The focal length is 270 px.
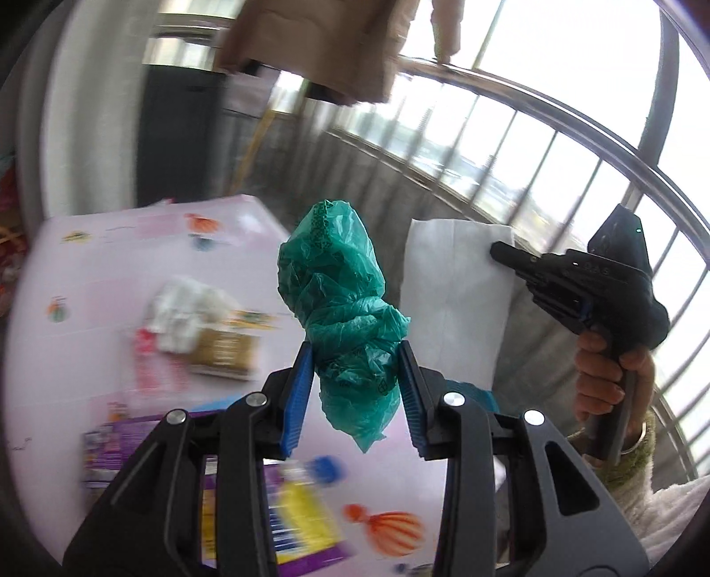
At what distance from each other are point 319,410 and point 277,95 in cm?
145.2

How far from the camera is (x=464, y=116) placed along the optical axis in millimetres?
770

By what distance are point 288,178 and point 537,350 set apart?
171.0 cm

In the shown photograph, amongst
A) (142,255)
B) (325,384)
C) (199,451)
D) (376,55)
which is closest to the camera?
(199,451)

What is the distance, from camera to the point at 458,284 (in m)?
0.201

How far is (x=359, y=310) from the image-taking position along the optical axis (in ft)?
0.374

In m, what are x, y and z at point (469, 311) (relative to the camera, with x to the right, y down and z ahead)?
(0.091, 0.023, 0.200)

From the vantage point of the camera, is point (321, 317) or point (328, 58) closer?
point (321, 317)

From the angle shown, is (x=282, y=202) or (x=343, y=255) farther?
(x=282, y=202)

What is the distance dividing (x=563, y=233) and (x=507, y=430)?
33.52 inches

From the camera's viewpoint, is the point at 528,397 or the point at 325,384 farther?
the point at 528,397

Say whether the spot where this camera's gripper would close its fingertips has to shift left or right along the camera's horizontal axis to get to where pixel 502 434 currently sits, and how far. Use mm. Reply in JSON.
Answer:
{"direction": "right", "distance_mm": 46}

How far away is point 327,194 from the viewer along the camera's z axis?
143.9 cm

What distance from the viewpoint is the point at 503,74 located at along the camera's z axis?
0.739 m

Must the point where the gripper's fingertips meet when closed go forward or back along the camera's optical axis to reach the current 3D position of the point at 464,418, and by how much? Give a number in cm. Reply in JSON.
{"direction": "back", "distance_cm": 6.3}

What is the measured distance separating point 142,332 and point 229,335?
0.402ft

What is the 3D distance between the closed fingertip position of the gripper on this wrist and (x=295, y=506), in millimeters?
131

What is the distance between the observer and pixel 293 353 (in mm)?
341

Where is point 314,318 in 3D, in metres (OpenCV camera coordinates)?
(-0.017, 0.016, 0.119)

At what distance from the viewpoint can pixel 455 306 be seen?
20.3cm

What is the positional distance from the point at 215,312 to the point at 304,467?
23.2 centimetres

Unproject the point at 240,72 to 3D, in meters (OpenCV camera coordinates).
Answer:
(-0.381, -0.711, 0.665)

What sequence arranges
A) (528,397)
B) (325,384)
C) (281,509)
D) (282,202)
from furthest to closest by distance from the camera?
(282,202), (528,397), (281,509), (325,384)

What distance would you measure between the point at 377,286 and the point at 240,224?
501 mm

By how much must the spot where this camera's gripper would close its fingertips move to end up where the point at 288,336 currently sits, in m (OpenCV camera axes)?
(-0.087, 0.039, 0.229)

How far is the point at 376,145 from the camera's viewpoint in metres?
1.109

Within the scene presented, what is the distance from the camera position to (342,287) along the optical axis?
117 mm
